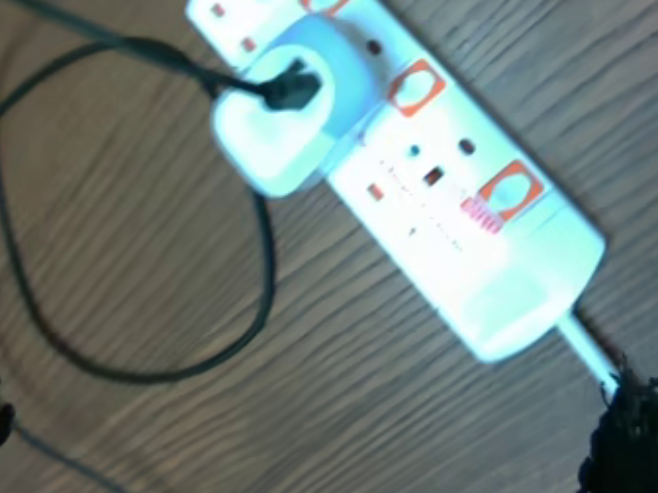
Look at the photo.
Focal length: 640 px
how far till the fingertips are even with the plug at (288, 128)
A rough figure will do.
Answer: 0.16 m
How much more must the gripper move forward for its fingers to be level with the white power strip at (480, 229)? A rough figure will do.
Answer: 0.14 m
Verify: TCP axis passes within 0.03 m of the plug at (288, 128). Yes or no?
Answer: yes
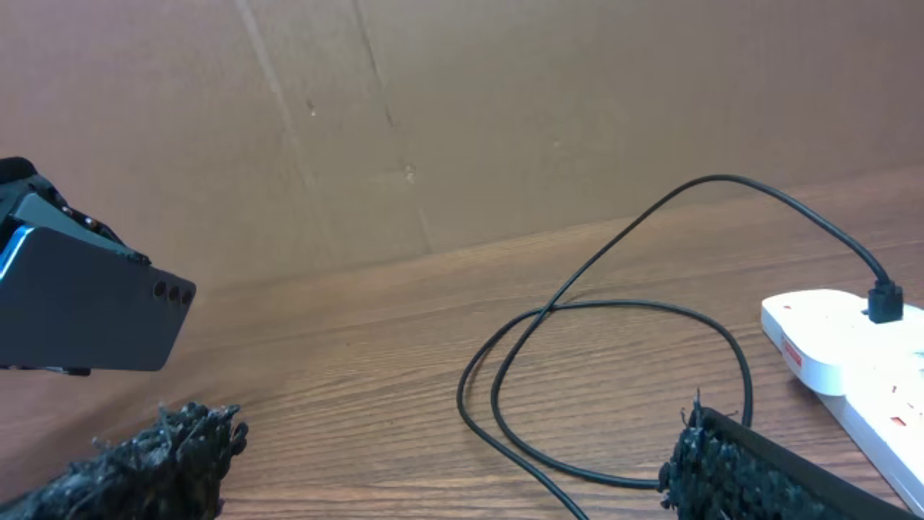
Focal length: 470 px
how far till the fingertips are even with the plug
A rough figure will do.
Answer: 0.15 m
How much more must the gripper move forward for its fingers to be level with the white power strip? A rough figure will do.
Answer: 0.14 m
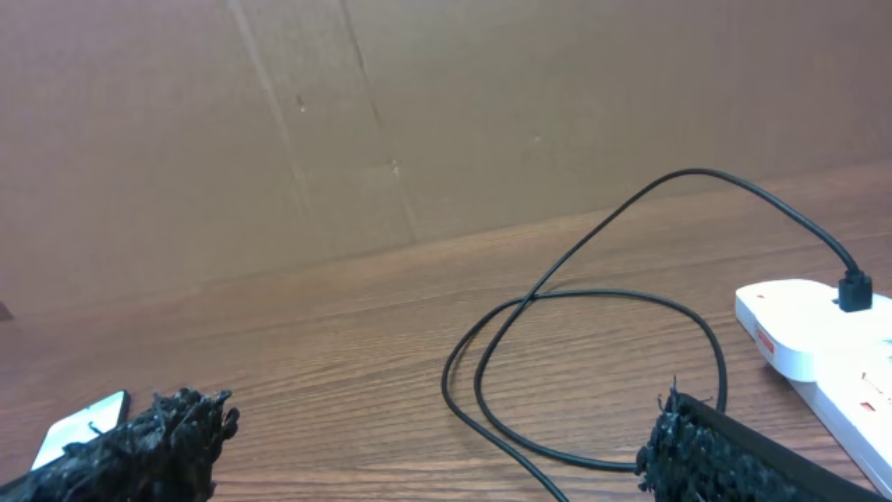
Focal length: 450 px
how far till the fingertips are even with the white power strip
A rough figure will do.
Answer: 0.14 m
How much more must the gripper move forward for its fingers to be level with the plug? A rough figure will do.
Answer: 0.15 m
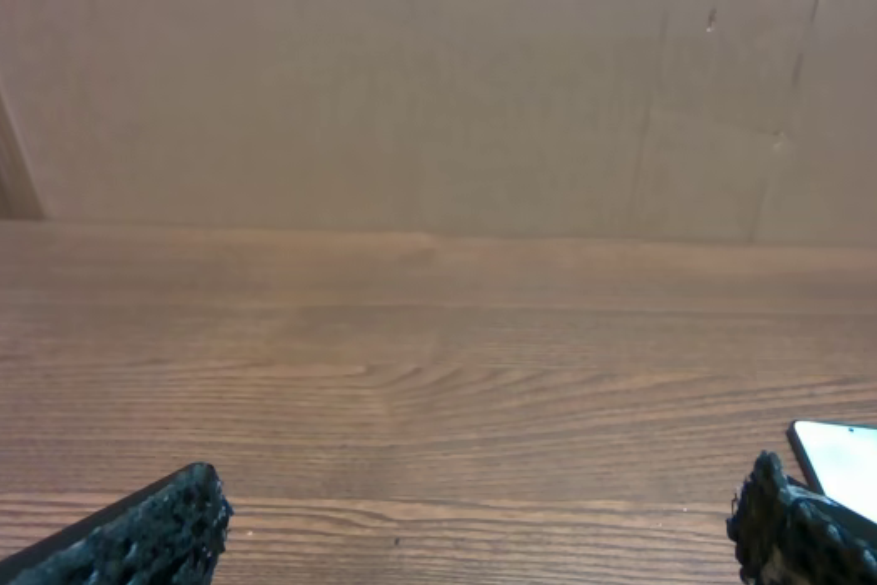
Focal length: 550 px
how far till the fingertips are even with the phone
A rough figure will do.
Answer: 0.17 m
